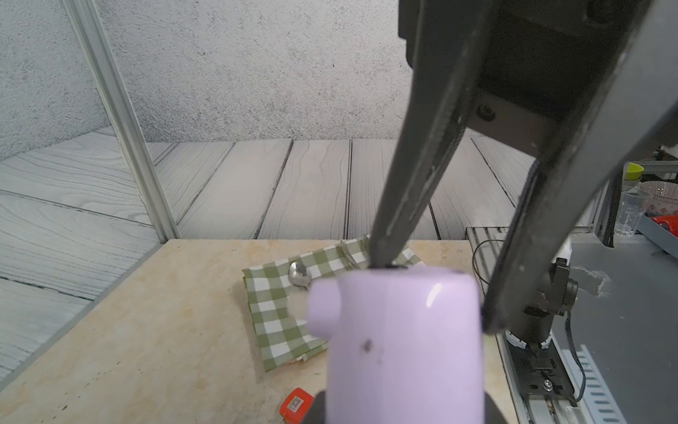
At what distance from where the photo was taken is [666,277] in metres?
0.520

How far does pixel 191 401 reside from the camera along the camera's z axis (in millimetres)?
464

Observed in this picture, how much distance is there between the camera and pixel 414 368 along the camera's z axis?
6.2 cm

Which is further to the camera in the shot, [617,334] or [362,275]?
[617,334]

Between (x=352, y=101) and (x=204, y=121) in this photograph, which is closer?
(x=352, y=101)

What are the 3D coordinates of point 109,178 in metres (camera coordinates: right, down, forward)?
(-0.444, -0.062, 0.741)

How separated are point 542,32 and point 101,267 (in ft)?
2.606

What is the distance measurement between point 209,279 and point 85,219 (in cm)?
24.1

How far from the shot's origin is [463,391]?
0.063 metres

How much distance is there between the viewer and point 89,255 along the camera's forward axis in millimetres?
680

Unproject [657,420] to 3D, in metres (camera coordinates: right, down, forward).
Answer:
(0.383, 0.236, 0.339)

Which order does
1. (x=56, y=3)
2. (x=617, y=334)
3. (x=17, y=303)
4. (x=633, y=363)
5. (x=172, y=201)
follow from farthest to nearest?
(x=172, y=201) → (x=56, y=3) → (x=17, y=303) → (x=617, y=334) → (x=633, y=363)

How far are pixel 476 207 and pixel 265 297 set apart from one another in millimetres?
490

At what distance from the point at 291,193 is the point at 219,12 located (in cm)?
35.2

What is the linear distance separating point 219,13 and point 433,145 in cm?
69.8

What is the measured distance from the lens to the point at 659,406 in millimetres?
350

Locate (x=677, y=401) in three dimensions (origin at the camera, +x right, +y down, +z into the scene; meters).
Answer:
(0.427, 0.225, 0.351)

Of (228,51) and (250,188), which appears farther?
(250,188)

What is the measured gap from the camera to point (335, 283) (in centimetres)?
7.7

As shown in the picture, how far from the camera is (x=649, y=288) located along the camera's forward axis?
0.506 meters

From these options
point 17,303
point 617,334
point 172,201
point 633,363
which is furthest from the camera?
point 172,201

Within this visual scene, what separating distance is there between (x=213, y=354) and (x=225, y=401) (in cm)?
8.3

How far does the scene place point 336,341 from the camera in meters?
0.074
